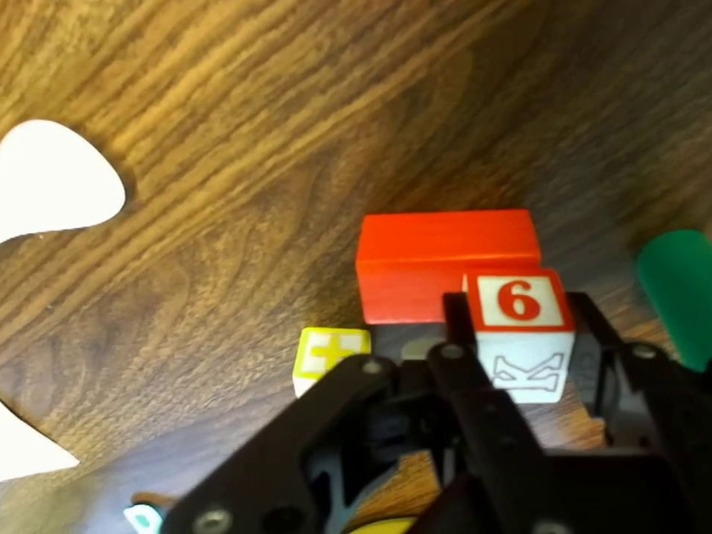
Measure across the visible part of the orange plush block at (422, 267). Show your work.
True size: about 5.9 cm
Edges: (356, 270), (539, 263)
Size in pixels = sqrt((539 - 356)^2 + (270 - 263)^2) = 183 px
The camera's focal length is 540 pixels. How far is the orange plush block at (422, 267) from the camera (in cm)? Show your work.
Distance from the camera = focal length * true size / size in pixels = 540 * 5.9 / 183 = 17.4 cm
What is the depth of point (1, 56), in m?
0.164
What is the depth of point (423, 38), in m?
0.160
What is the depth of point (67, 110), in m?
0.175
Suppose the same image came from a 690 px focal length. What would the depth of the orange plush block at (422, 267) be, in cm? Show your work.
Distance from the camera = focal length * true size / size in pixels = 690 * 5.9 / 183 = 22.2 cm
